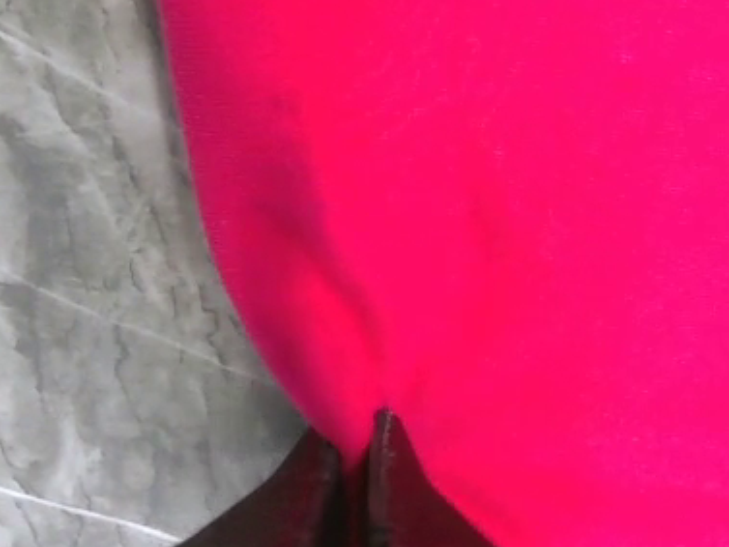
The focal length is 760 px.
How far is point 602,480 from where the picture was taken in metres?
0.16

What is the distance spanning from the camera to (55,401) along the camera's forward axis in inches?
5.42

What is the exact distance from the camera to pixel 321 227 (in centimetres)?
13.3

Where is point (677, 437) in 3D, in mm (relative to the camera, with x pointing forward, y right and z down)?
(157, 66, 35)

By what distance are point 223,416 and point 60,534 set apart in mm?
40

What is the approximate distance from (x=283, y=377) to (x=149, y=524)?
42 mm

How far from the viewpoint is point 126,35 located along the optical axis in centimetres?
12.2

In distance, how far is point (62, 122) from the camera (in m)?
0.12

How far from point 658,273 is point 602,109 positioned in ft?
0.11

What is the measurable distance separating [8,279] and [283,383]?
0.05 metres

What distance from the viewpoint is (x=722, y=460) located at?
0.526ft

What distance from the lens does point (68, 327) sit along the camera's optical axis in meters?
0.13

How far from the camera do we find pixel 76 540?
0.481 ft

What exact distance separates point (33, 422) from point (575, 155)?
10.9 centimetres

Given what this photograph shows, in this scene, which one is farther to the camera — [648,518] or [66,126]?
[648,518]

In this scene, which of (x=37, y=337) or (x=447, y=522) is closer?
(x=447, y=522)

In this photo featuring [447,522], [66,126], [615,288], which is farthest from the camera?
[615,288]

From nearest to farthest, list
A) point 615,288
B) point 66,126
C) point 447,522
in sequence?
point 447,522 → point 66,126 → point 615,288

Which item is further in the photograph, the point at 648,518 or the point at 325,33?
the point at 648,518

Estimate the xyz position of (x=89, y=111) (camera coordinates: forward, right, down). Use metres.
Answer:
(0.124, -0.044, -0.026)

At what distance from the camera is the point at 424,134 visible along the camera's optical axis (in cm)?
13.2

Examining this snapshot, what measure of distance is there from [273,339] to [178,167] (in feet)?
0.11

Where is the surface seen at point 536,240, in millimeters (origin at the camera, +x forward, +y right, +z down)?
(140, 32, -6)
